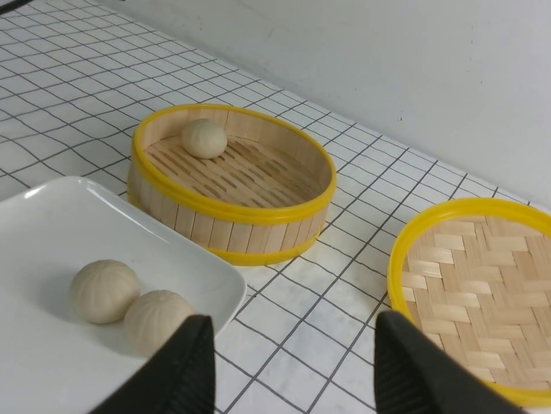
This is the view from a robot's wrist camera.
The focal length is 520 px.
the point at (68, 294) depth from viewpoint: 43 centimetres
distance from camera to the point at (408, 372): 9 centimetres
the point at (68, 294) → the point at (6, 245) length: 8 centimetres
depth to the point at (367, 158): 77 centimetres
